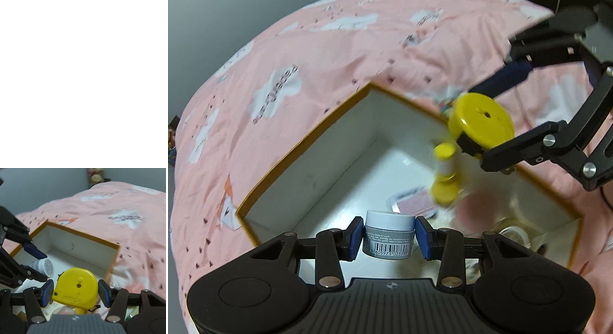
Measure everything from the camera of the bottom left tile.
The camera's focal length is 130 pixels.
Q1. Looking at the picture, what's the actual width of the yellow tape measure at pixel <76, 287>, in inches? Digits only.
A1. 1.8

